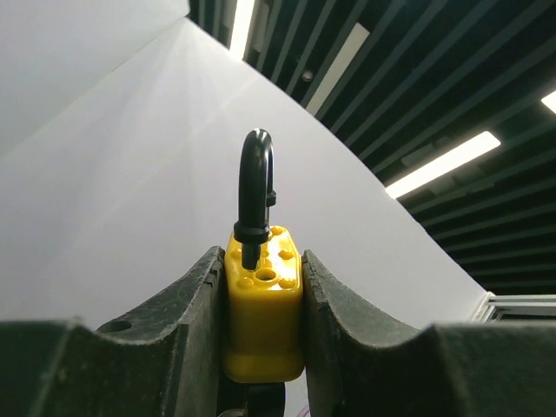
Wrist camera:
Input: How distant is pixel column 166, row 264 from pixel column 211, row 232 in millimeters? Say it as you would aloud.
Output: one hundred thirteen millimetres
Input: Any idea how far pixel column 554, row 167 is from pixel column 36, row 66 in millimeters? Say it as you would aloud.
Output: two thousand five hundred thirty-one millimetres
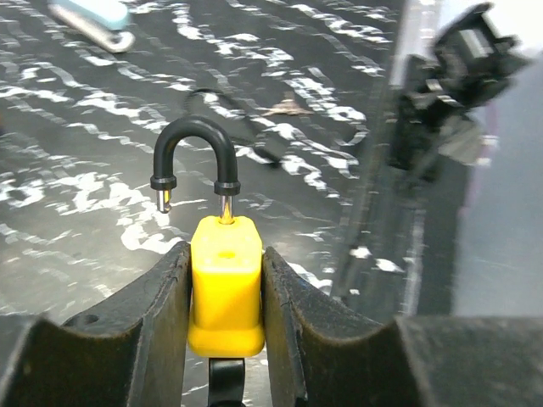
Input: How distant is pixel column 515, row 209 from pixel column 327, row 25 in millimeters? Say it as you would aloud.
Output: three hundred sixty-one millimetres
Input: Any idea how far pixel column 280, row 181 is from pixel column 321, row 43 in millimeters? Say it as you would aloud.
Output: two hundred thirty-five millimetres
